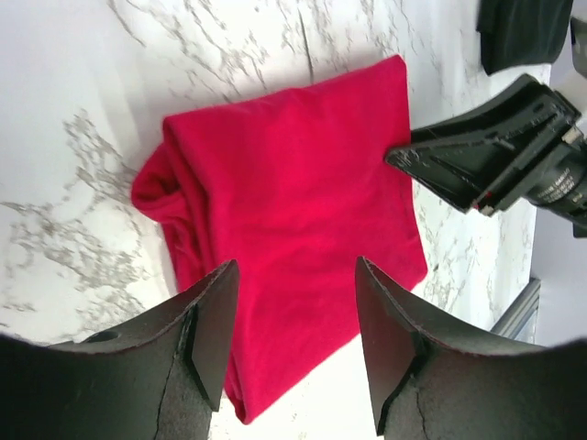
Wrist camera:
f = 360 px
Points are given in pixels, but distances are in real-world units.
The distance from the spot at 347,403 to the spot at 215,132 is 319 millimeters.
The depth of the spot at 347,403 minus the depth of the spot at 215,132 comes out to 190 millimeters.
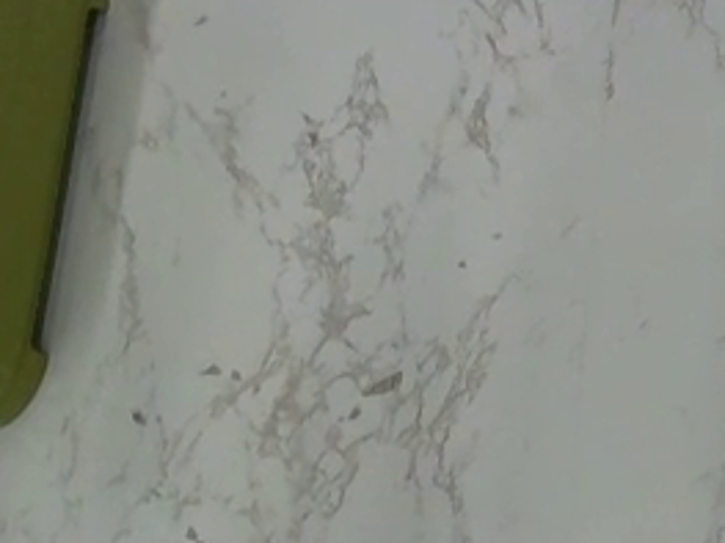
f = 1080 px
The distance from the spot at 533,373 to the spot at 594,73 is 142 millimeters.
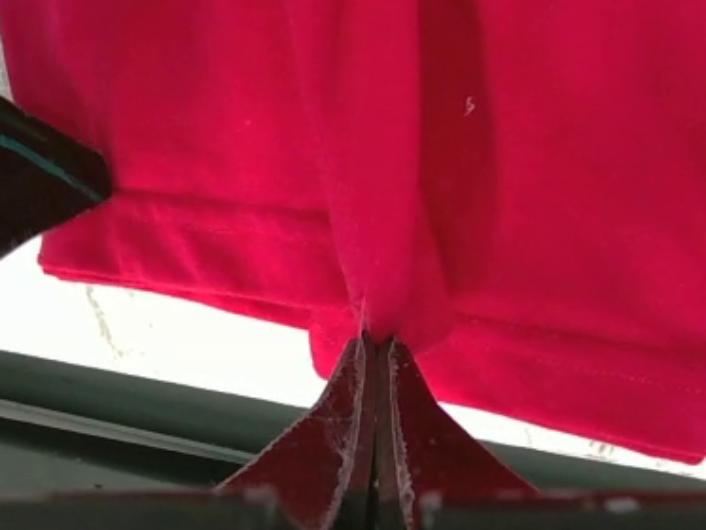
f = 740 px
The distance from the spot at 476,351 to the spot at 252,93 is 81 millimeters.
